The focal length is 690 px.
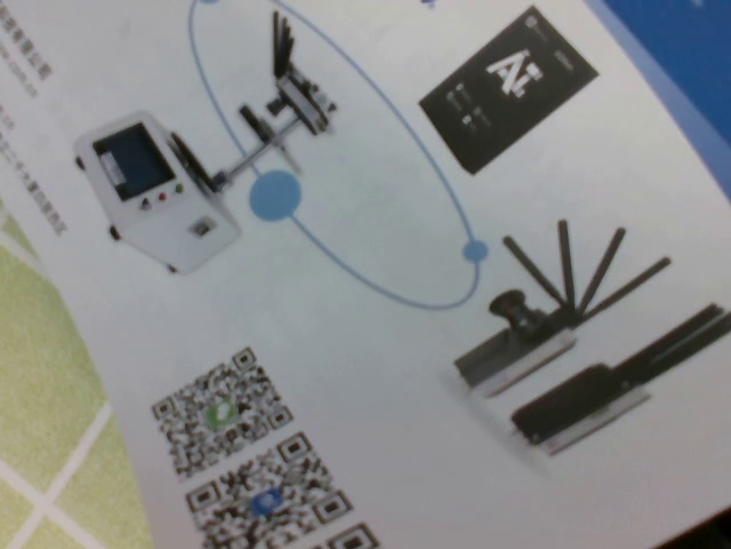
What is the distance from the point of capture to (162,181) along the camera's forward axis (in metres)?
0.147

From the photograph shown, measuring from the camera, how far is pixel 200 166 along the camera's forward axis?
148 millimetres

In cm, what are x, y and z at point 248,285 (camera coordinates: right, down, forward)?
(-2.3, -0.1, 14.0)

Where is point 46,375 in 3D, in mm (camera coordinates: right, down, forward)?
(-69, 19, 153)

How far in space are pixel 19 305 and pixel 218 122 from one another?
0.061 metres

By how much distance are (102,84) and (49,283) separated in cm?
4.6

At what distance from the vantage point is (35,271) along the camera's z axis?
15.6 centimetres

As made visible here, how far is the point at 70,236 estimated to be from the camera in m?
0.150

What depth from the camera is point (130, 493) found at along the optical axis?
146mm

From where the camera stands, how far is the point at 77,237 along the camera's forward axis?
150 millimetres

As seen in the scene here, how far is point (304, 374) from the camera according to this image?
0.134m

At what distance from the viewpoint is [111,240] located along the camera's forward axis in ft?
0.486

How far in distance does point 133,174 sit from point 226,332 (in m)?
0.041

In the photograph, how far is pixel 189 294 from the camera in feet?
0.468

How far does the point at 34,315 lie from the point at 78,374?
1.7cm

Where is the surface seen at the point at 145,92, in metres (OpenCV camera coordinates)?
(-0.047, -0.043, 0.152)

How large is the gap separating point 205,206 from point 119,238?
0.021 m

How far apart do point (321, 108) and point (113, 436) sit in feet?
0.269
